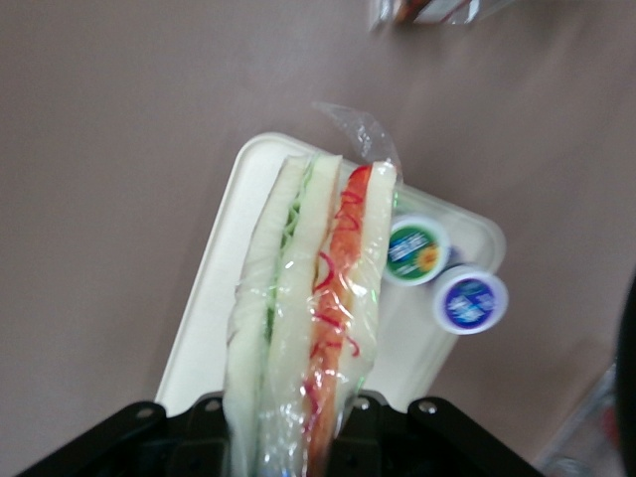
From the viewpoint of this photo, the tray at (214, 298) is 383 millimetres away.
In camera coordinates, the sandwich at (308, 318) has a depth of 123 millimetres.
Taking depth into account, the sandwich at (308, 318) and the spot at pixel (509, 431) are 418 millimetres apart.
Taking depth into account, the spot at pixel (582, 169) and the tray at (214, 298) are 372 millimetres apart.
